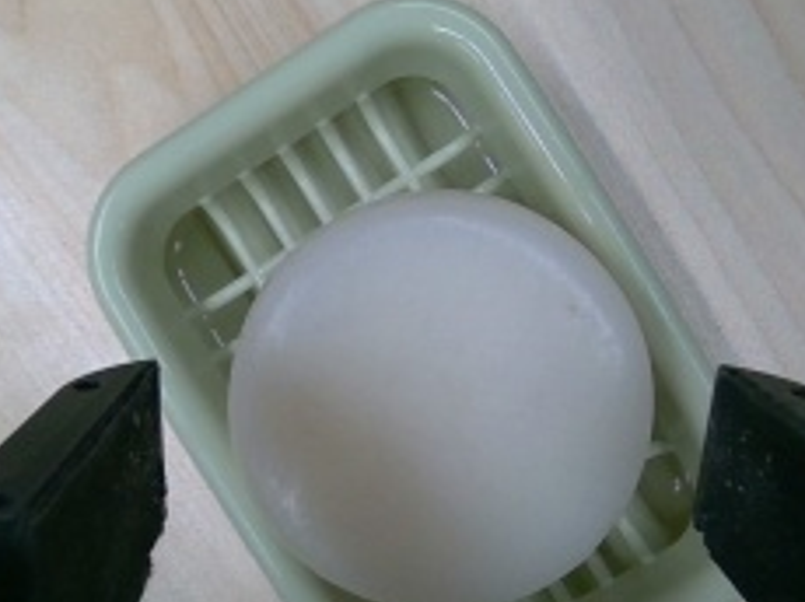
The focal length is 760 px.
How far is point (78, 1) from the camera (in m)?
0.165
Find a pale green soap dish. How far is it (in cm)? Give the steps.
Pixel: (400, 110)
Edge pixels: (224, 509), (639, 249)
Size in the image = sqrt((639 - 224)**2 + (509 - 249)**2) = 490 px
Actual size ~ 8.6 cm
Depth = focal length * actual size / size in the image = 760 * 8.6 / 490 = 13.3 cm
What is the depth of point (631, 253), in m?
0.129
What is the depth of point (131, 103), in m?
0.166
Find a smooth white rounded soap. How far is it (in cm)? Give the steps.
Pixel: (442, 386)
Edge pixels: (232, 402), (652, 402)
Size in the image = 652 - 232 = 420 px
Actual size ~ 6.3 cm
Depth = focal length * actual size / size in the image = 760 * 6.3 / 420 = 11.4 cm
